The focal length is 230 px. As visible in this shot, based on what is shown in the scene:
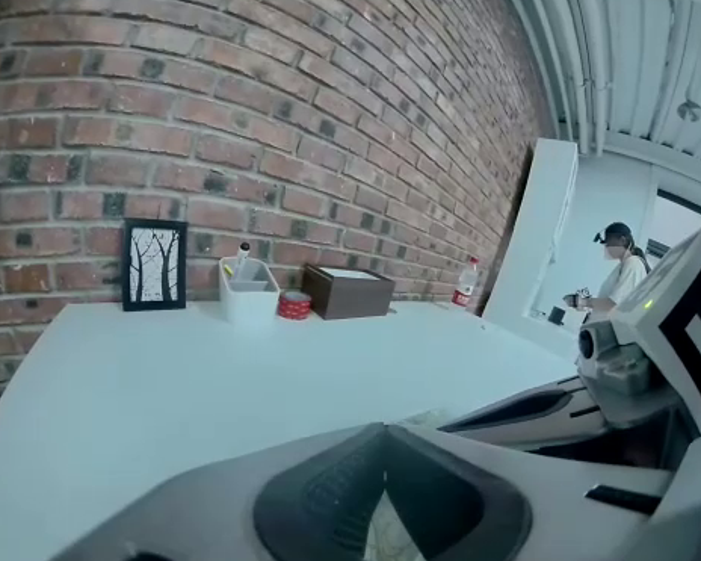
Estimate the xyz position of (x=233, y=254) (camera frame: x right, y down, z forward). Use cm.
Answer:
(-23.6, -5.5, 44.9)

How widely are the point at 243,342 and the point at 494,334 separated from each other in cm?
74.4

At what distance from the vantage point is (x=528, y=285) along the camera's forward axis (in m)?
1.109

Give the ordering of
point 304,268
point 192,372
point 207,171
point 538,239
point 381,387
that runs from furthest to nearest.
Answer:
point 538,239
point 304,268
point 207,171
point 381,387
point 192,372

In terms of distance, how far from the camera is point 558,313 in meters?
1.224

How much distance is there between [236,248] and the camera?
45.0 centimetres

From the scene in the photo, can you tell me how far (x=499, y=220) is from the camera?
3.845 ft

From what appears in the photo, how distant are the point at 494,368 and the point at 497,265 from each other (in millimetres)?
1229

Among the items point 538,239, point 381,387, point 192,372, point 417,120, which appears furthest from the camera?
point 538,239

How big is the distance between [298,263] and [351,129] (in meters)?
0.343

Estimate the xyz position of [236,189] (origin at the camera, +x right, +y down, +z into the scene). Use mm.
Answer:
(-218, -175, 416)

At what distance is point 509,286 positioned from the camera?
1185mm

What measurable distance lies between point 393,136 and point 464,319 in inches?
25.51

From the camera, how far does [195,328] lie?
32.7cm

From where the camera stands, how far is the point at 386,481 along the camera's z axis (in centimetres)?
8.4

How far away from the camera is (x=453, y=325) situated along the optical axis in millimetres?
662

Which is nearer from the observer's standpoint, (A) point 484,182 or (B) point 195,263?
(B) point 195,263

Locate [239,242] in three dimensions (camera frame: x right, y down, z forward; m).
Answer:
(-0.223, -0.079, 0.449)

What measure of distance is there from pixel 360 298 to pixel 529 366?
487 millimetres

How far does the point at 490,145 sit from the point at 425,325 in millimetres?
919

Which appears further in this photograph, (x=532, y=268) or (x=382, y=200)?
(x=532, y=268)

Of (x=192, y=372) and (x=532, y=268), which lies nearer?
(x=192, y=372)

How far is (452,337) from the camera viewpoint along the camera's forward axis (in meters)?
0.550
